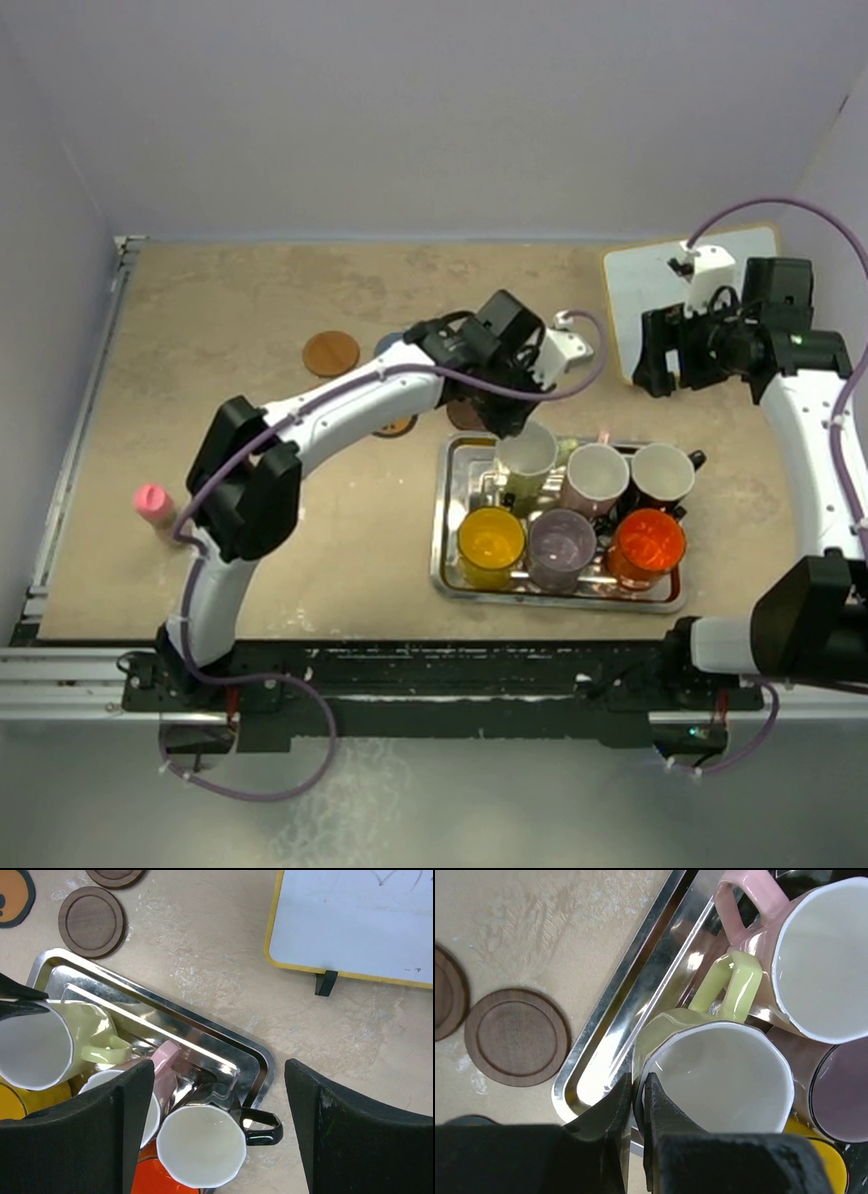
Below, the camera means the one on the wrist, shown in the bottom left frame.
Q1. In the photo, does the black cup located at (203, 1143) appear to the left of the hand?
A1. Yes.

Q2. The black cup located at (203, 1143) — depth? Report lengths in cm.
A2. Roughly 25.6 centimeters.

